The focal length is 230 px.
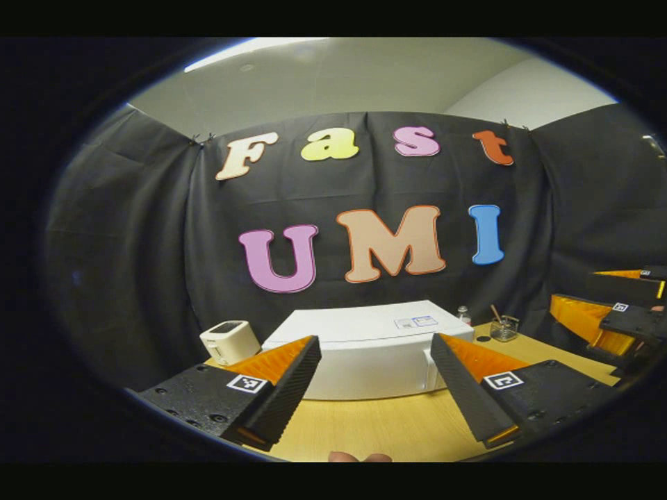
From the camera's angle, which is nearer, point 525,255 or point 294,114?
point 525,255

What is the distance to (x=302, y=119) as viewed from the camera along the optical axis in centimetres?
75.0

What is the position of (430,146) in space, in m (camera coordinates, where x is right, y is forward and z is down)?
(0.349, 0.698, -0.456)

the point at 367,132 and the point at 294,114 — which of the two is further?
the point at 294,114

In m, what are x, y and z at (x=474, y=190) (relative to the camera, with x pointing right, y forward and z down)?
(0.515, 0.676, -0.260)

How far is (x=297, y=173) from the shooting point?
74.1cm

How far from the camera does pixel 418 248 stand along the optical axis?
2.283ft

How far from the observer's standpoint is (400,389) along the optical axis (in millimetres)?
347

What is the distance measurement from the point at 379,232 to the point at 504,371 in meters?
0.67

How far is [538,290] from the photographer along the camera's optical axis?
1.764 feet

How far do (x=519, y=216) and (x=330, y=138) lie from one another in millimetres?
776

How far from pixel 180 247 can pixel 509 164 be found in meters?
1.38

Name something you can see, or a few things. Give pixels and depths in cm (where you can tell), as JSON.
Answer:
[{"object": "stick", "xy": [496, 313], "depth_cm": 56.7}, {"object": "small white toaster-like box", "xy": [231, 340], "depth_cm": 57.1}, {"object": "white microwave oven", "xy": [372, 353], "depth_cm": 35.6}, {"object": "wooden table", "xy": [379, 431]}]

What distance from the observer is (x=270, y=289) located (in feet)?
2.40

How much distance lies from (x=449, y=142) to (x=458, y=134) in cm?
7.9

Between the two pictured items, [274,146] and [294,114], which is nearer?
[274,146]

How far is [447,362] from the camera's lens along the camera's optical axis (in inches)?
3.84

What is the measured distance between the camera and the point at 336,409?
34.6 centimetres
